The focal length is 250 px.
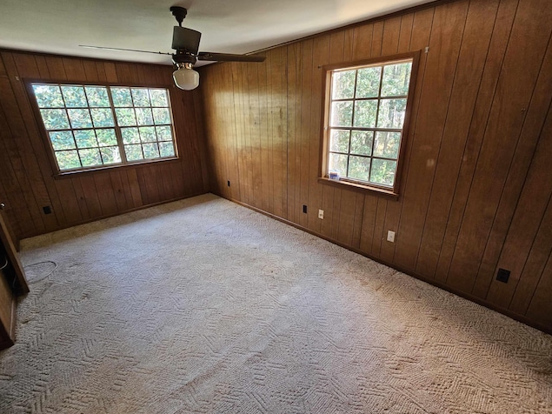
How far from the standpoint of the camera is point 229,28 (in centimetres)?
235

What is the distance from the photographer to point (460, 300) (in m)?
2.13

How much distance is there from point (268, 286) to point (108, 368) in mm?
1293

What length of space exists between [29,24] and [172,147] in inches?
98.0

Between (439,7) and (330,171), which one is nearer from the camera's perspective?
(439,7)

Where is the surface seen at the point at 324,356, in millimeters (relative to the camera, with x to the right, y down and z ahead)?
(326, 998, 1672)

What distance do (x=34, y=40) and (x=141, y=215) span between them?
2408 millimetres

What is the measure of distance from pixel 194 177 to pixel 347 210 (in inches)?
128

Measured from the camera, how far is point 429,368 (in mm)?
1575

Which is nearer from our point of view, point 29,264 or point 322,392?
point 322,392

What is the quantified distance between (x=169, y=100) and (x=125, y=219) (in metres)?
2.14

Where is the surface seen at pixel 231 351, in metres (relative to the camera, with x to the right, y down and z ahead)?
(-0.30, 1.00, 1.72)

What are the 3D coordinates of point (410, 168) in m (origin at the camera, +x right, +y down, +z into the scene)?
(1.21, -0.35, 2.24)

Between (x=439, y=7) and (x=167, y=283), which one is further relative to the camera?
(x=167, y=283)

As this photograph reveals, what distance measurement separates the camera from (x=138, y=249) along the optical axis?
3068 millimetres

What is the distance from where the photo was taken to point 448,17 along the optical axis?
5.94 feet

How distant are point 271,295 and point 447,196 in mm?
1721

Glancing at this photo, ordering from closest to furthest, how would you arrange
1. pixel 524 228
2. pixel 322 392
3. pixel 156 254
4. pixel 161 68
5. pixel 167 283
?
pixel 322 392, pixel 524 228, pixel 167 283, pixel 156 254, pixel 161 68

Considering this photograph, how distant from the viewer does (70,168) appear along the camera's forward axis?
3.59 metres

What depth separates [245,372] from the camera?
158 centimetres

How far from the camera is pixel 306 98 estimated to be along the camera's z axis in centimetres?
287

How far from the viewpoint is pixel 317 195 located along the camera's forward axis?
3.10m

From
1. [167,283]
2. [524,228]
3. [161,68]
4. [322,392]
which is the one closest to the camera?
[322,392]
